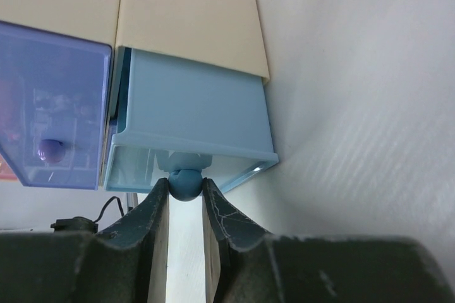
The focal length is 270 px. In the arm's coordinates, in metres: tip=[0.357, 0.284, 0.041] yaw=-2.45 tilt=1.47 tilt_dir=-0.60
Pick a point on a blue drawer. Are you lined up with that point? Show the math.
Blue drawer: at (25, 75)
Spot straight below the gripper: (185, 183)
Gap right in the picture: about 0.009 m (as if seen from straight overhead; perspective puts the point's pixel left of the landing spot)
Gap up in the picture: about 0.043 m
Picture right, in the arm's axes = (cos(yaw), sin(yaw)) = (cos(-2.45), sin(-2.45)) = (-0.770, -0.638)
Picture up, in the arm's axes = (-sin(yaw), cos(yaw)) = (0.638, -0.770)
Move = gap right * picture right + gap up * picture up = 0.009 * (-0.770, -0.638) + 0.043 * (0.638, -0.770) = (0.021, -0.039) m
Goal = tip + move = (0.357, 0.284) + (0.021, -0.039) = (0.378, 0.245) m
Distance to move = sqrt(0.021^2 + (-0.039)^2) = 0.044 m
Lined up (within 0.02 m)? 0.044 >= 0.02, so no
